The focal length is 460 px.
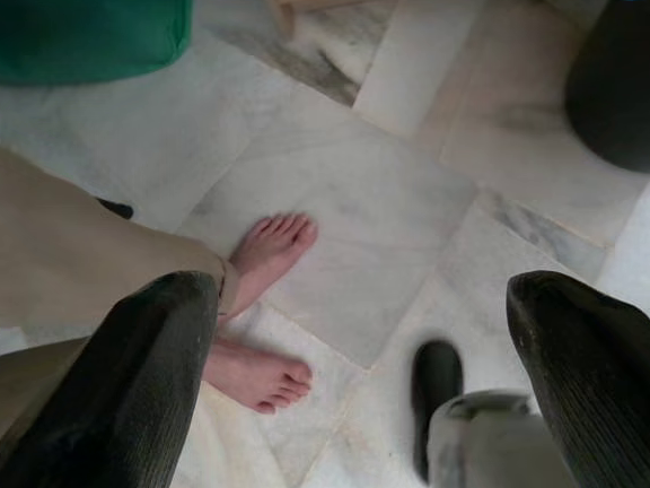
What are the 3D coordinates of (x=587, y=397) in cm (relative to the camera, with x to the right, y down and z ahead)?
(4.1, 2.4, 7.1)

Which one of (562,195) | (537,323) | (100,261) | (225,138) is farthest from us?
(225,138)

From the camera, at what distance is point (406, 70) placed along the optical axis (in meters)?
0.728

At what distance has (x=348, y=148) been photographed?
0.724 meters

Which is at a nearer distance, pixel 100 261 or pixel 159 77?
pixel 100 261

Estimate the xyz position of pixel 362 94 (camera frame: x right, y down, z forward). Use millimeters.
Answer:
(60, -238, 733)

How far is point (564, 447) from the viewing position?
7.9 centimetres

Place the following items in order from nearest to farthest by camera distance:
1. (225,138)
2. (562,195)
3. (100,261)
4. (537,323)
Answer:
(537,323) → (100,261) → (562,195) → (225,138)

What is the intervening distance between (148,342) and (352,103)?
0.710m

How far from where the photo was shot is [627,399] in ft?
0.203

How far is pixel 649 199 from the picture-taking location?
2.141 ft

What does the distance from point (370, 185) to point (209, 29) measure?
1.325ft

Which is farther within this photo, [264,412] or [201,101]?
[201,101]

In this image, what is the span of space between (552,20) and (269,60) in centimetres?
46.6

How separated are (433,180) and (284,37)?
0.346 m

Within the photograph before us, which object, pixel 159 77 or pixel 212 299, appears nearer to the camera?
pixel 212 299

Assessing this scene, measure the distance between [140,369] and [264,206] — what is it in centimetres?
67.8

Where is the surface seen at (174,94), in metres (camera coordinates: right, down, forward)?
(-0.265, -0.262, 0.808)

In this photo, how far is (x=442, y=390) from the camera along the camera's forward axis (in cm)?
62.6

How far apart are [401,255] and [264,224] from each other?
21.6 cm

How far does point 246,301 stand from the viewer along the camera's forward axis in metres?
0.671

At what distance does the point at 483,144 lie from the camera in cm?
69.6

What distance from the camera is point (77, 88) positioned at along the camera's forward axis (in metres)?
0.879
